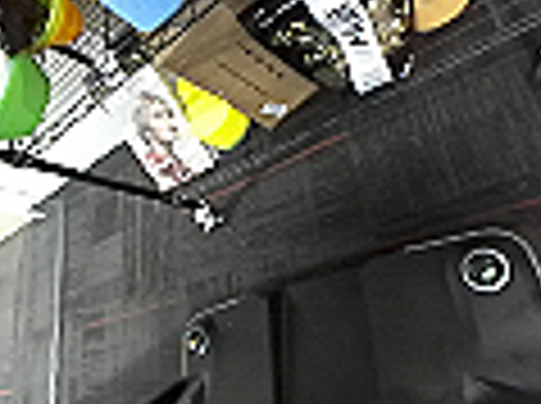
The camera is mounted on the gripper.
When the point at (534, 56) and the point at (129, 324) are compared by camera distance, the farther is the point at (129, 324).
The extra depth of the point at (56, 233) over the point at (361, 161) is 919 mm.
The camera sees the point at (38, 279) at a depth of 1901 mm.
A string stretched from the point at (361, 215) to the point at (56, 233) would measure 1555 mm.
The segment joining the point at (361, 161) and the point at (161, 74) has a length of 505 mm.
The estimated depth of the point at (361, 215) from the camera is 932 mm.
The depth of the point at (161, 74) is 887 mm.
